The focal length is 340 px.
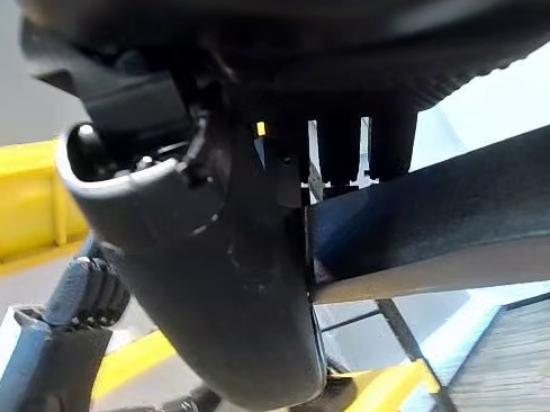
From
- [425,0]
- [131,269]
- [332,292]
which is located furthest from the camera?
[332,292]

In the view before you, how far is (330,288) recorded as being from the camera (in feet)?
0.285

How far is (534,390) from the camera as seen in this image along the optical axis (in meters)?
1.202

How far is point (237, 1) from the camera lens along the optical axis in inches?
1.94

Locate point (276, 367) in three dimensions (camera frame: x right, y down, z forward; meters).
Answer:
(0.000, 0.042, 0.084)

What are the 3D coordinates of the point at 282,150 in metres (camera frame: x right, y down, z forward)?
(0.003, -0.016, 0.098)

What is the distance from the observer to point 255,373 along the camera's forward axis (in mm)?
84

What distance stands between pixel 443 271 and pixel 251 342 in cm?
5.0

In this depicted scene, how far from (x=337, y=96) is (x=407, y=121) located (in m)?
0.041

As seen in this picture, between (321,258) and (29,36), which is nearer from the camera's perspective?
(29,36)

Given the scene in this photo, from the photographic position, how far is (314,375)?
0.299 ft

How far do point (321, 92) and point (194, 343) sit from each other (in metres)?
0.062

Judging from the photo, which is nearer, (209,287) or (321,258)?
(209,287)

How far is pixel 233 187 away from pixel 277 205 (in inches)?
0.50

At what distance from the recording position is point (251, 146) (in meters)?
0.068

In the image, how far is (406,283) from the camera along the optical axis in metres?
0.084

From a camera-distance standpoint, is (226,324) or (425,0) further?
(226,324)

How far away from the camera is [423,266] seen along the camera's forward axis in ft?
0.256

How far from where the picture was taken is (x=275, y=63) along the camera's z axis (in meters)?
0.059

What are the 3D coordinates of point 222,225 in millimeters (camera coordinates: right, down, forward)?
(-10, 4, 64)

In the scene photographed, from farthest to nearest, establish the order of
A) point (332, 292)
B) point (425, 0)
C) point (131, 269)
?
point (332, 292) → point (131, 269) → point (425, 0)

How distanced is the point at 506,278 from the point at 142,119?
88mm

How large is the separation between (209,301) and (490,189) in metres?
0.069
